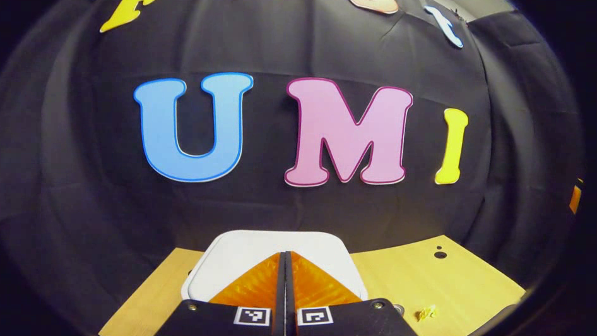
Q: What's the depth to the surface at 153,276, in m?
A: 0.426 m
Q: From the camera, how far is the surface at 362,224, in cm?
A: 61.5 cm
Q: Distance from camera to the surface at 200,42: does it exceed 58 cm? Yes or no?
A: no
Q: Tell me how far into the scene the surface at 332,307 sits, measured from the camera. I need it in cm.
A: 6.7 cm
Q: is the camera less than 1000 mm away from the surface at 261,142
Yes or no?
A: yes
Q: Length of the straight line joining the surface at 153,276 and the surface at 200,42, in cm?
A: 79.4 cm
